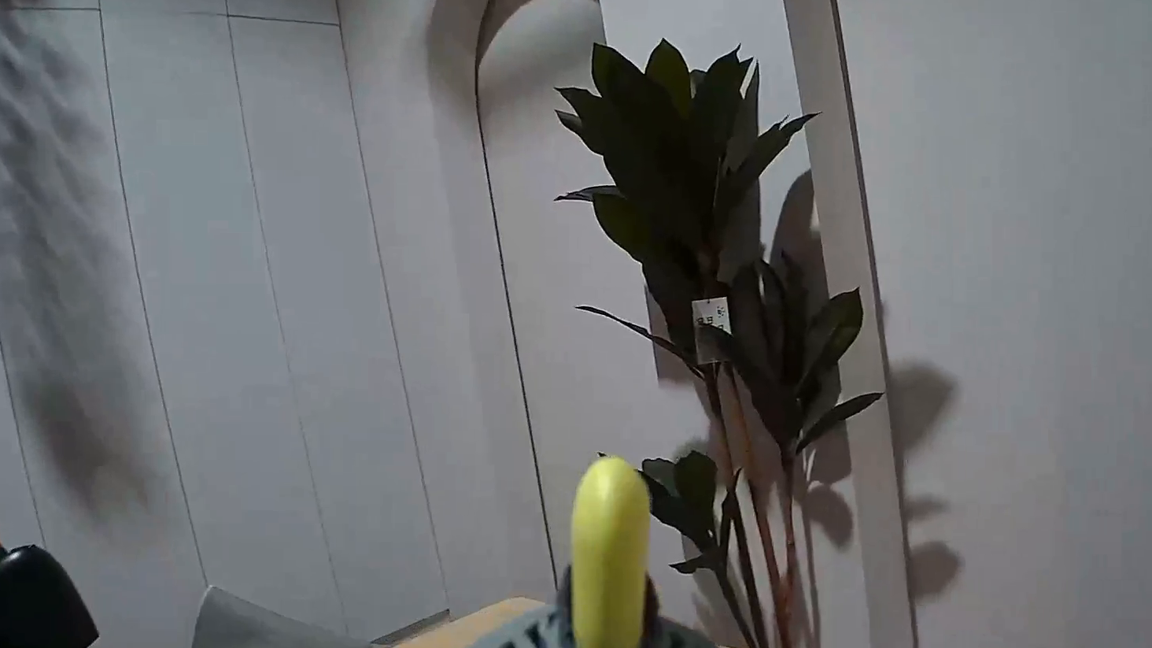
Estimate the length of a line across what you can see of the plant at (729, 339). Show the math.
Physical size ≈ 115.1 cm
Opposite edges: (652, 54), (800, 598)
Apparent size = √((800 - 652)² + (598 - 54)²) = 564 px
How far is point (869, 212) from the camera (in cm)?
160.0
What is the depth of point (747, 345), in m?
1.526
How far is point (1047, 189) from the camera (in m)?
1.336
